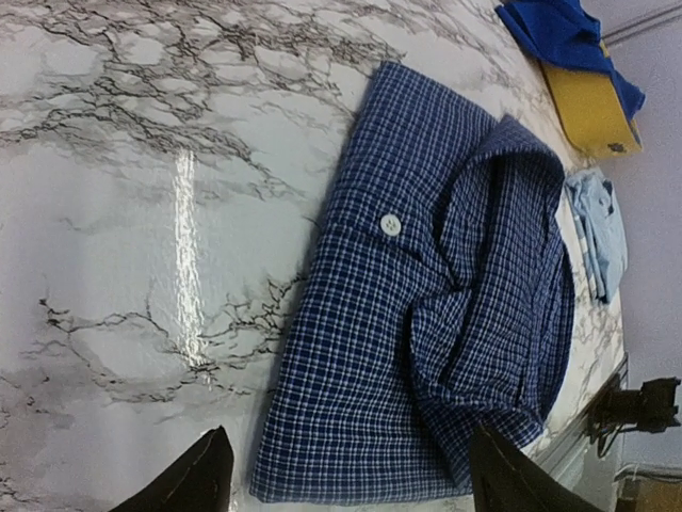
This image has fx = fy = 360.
The side-to-side move that centers the gripper on the cloth at x=429, y=333 is 0.047 m to the right.
The gripper's remaining advance to be level with the cloth at x=429, y=333 is 0.108 m.
